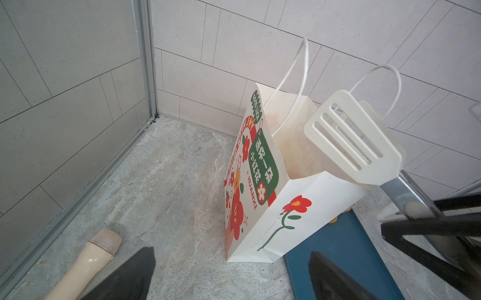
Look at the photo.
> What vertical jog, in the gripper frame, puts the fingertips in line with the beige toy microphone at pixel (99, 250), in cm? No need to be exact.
Down 17 centimeters
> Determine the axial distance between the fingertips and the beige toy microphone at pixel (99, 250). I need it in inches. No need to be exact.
5 inches
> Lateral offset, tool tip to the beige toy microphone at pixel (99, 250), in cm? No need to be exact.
Left 23 centimeters
